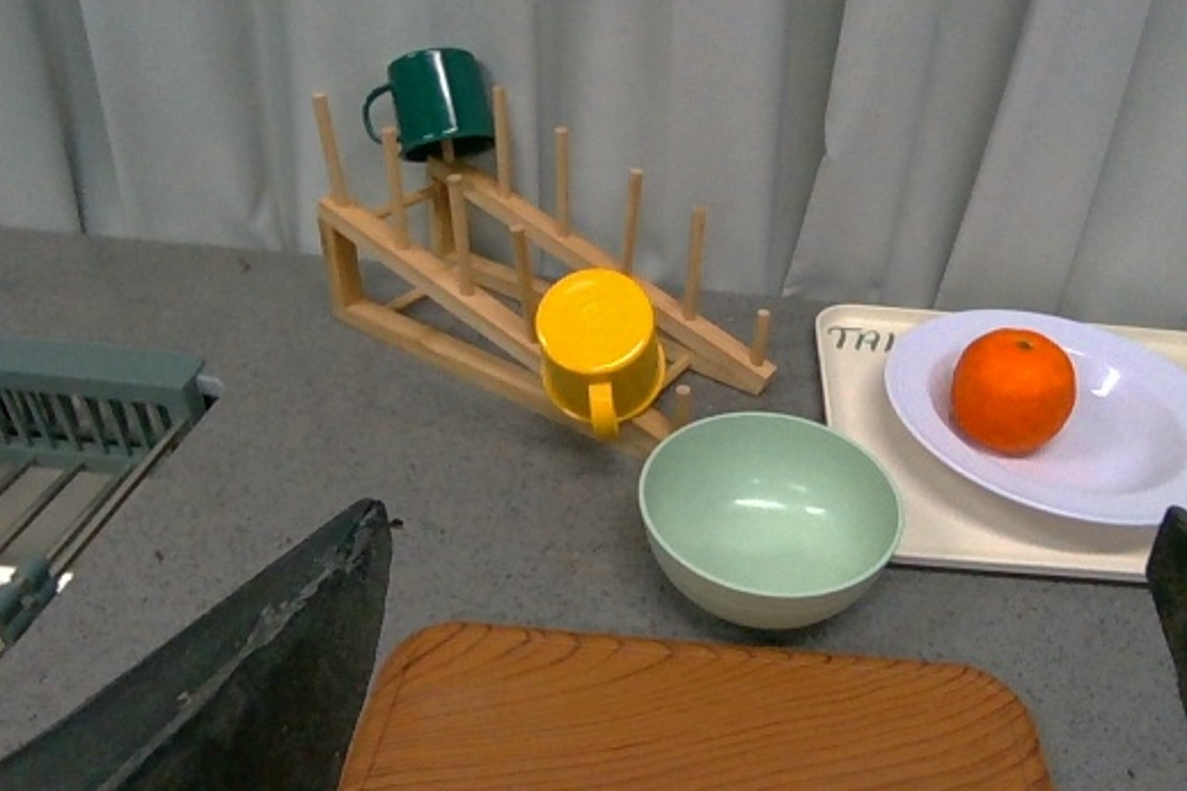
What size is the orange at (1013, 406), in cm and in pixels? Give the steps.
True size ~ 8.0 cm
Edge pixels: (1013, 329), (1013, 455)
Apparent size = 455 - 329 = 126 px
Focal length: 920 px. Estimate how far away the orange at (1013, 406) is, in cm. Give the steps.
Distance from the camera = focal length * true size / apparent size = 920 * 8.0 / 126 = 58.4 cm
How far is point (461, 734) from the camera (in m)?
0.401
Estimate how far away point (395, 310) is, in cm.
70.5
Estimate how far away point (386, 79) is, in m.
0.710
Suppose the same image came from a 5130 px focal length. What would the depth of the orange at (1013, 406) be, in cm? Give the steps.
Distance from the camera = focal length * true size / apparent size = 5130 * 8.0 / 126 = 325.7 cm
